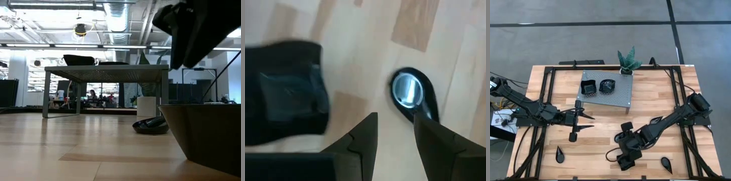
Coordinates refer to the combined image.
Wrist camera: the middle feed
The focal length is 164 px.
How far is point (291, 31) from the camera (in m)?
0.176
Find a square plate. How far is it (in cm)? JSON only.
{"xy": [275, 100], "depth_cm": 17.1}
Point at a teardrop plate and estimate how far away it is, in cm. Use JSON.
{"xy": [410, 93], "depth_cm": 19.0}
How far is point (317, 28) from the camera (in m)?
0.181
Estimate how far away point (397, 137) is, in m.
0.193
